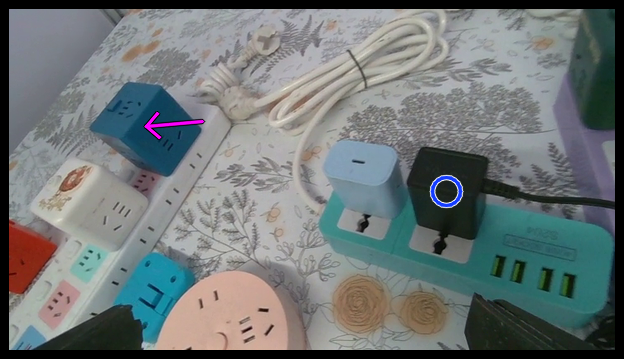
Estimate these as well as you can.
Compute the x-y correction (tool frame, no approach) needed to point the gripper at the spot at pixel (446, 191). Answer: Shift 6.4 centimetres to the right and 0.1 centimetres up.
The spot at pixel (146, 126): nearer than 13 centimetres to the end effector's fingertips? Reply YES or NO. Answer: NO
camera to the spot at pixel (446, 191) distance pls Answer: Close to 17.1 centimetres.
